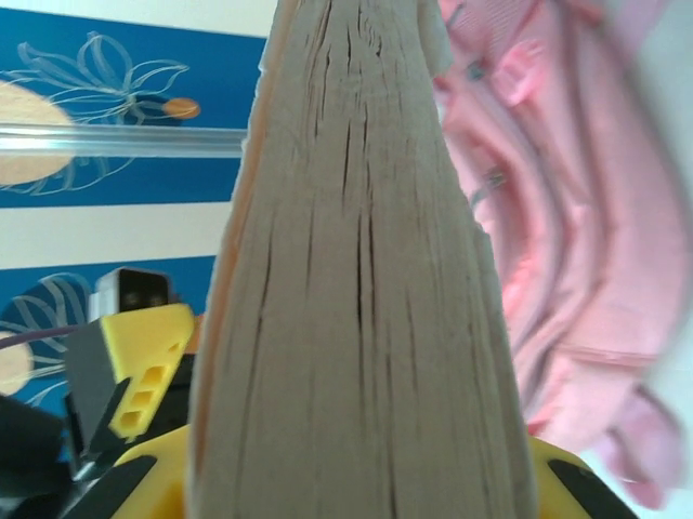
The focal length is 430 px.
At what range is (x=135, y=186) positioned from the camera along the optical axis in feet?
2.582

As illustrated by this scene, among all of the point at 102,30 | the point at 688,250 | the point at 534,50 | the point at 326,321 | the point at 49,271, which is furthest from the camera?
the point at 49,271

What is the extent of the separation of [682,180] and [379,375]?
259mm

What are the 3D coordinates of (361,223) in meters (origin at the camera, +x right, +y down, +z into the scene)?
(0.003, -0.006, 0.068)

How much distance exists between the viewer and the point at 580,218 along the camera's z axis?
0.787ft

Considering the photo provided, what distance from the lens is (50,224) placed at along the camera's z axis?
0.720 metres

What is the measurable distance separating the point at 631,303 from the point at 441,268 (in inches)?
8.54

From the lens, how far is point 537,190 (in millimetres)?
261

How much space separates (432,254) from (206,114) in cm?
80.8

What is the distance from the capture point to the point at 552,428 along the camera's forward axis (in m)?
0.254

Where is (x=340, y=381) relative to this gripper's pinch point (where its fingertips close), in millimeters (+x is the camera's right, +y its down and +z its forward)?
(-2, -17, -34)

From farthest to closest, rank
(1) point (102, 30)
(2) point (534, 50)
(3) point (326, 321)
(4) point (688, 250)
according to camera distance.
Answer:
1. (1) point (102, 30)
2. (2) point (534, 50)
3. (4) point (688, 250)
4. (3) point (326, 321)

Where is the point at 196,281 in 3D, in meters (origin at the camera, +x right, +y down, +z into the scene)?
(-0.267, 0.040, 0.767)

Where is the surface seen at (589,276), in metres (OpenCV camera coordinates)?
(0.136, 0.009, 0.235)

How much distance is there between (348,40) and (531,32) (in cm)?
25.4

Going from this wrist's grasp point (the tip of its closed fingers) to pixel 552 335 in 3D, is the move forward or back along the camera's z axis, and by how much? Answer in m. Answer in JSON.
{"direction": "forward", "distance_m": 0.155}

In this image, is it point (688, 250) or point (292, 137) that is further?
point (688, 250)

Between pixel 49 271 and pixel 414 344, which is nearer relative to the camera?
pixel 414 344

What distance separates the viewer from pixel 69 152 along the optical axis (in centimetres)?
76.2

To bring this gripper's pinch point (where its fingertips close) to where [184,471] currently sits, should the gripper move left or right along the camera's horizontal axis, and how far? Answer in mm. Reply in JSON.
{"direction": "left", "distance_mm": 24}

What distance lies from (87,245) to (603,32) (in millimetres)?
774

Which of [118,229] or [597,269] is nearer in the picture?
[597,269]

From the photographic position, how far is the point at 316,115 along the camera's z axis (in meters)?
0.074

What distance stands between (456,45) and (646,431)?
30.1 centimetres

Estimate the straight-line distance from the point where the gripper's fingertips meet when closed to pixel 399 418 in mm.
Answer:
38

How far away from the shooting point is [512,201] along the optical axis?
273mm

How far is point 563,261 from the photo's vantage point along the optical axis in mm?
246
